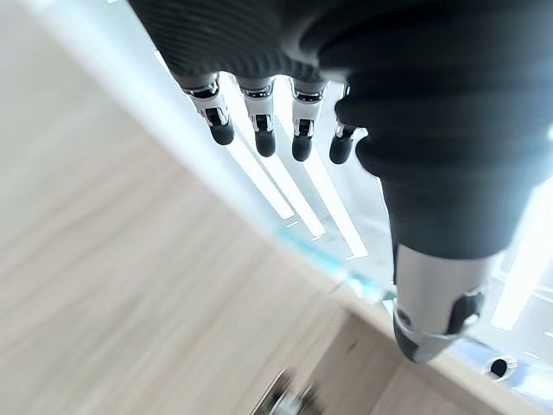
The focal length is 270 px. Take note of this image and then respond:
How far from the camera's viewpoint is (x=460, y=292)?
9.1 centimetres

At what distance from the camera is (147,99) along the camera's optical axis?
16.8 centimetres

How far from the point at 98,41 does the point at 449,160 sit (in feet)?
0.624

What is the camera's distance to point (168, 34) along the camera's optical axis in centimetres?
6.9

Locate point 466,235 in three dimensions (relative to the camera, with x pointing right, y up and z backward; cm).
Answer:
(4.7, -0.3, -7.1)

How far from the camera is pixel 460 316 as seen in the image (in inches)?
4.03

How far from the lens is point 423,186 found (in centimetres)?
6.3

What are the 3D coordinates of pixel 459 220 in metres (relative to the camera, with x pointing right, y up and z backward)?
(0.044, 0.001, -0.067)

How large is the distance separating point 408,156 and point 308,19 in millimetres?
34

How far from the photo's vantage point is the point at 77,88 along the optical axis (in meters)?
0.151

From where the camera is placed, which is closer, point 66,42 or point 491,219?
point 491,219

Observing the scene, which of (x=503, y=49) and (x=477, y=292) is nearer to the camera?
(x=503, y=49)

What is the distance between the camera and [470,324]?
0.354 ft

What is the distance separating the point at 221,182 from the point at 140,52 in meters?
0.090

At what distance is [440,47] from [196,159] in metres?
0.168

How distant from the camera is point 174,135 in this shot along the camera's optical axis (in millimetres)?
178

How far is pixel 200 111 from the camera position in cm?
13.2

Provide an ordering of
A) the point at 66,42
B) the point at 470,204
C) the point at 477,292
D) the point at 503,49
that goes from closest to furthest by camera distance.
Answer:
the point at 503,49, the point at 470,204, the point at 477,292, the point at 66,42

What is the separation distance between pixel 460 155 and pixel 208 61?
0.068 metres

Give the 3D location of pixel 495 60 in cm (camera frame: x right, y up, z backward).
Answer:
(3.2, 2.5, -4.1)

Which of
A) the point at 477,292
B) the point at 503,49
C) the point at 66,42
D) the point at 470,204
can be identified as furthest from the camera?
the point at 66,42

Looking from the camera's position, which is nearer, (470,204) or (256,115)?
(470,204)

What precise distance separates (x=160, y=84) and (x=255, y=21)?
13.9cm
